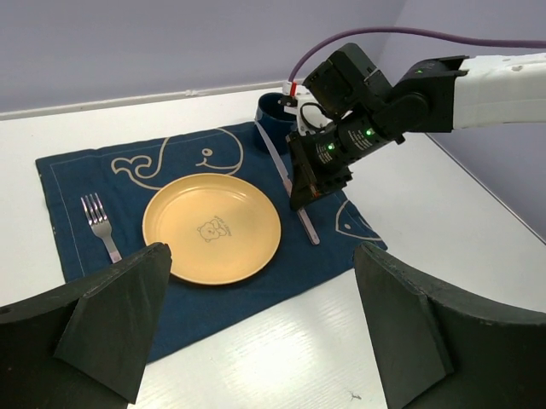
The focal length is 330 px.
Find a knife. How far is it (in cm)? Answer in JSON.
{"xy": [275, 157], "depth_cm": 56.5}
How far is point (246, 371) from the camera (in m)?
0.40
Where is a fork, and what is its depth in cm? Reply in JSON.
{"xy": [97, 219], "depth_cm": 47.3}
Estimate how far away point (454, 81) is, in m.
0.30
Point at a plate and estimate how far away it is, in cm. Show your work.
Pixel: (218, 225)
Endpoints: (142, 229), (280, 229)
Size in the image = 280 − 142 = 138 px
True size ≈ 19.8 cm
Depth = focal length × true size / size in the image = 330 × 19.8 / 138 = 47.3 cm
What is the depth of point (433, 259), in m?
0.56
